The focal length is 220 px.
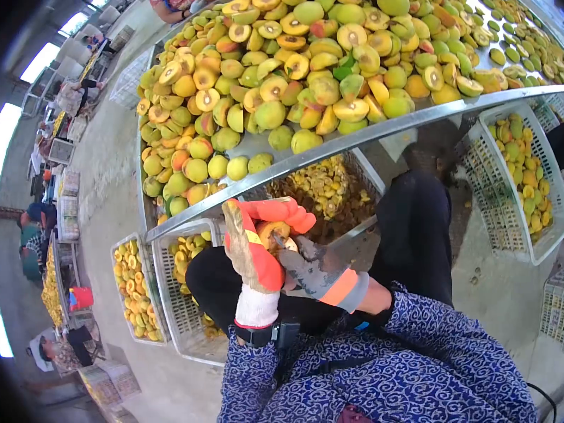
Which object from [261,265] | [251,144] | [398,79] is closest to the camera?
[261,265]

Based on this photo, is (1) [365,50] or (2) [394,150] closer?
(1) [365,50]

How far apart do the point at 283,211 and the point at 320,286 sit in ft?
0.360

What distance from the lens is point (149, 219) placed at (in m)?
0.583

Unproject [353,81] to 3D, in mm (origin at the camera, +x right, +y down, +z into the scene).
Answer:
(121, -233, 320)

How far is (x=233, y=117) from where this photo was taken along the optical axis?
1.475ft

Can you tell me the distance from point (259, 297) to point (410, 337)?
25.0 centimetres

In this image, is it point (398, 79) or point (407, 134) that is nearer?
point (398, 79)

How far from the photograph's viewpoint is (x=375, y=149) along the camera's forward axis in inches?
30.50

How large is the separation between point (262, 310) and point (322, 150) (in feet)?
0.958

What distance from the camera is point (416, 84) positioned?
1.178 feet

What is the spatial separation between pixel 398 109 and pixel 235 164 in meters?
0.368

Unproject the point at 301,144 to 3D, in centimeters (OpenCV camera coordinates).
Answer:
(3.7, -13.5, 42.1)

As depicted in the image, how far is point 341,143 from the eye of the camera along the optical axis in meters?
0.378

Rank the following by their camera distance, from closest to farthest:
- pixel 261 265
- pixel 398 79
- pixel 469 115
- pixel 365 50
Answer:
pixel 261 265 < pixel 365 50 < pixel 398 79 < pixel 469 115

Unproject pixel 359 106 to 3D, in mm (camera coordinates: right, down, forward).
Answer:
(140, -197, 352)

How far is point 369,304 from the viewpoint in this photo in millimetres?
267

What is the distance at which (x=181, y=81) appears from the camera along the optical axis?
1.423ft

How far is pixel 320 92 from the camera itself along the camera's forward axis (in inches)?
13.77

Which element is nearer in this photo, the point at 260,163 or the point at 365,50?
the point at 365,50

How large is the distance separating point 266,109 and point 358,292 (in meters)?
0.376

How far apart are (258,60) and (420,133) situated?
2.265 feet

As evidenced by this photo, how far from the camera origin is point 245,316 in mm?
283
